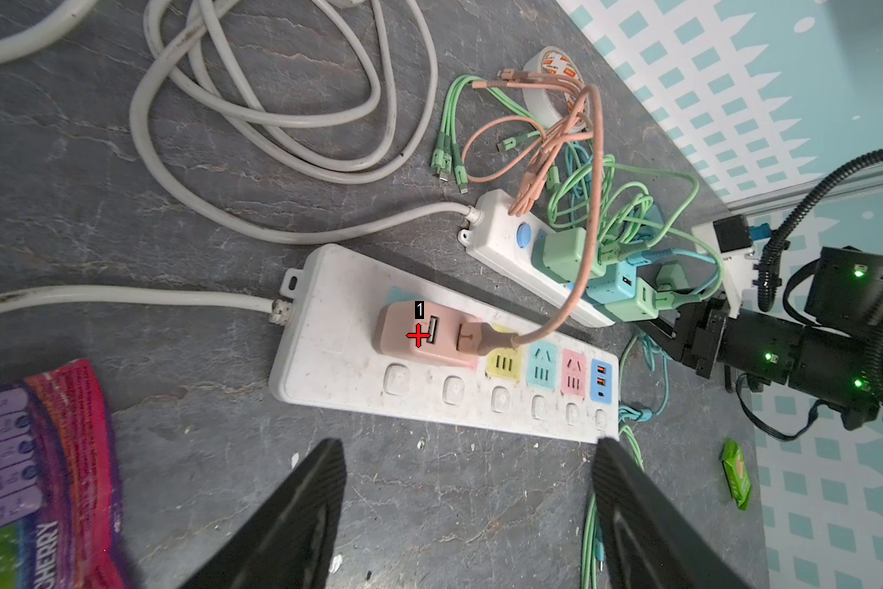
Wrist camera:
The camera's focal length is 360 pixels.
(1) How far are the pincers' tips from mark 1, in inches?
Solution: 3.2 inches
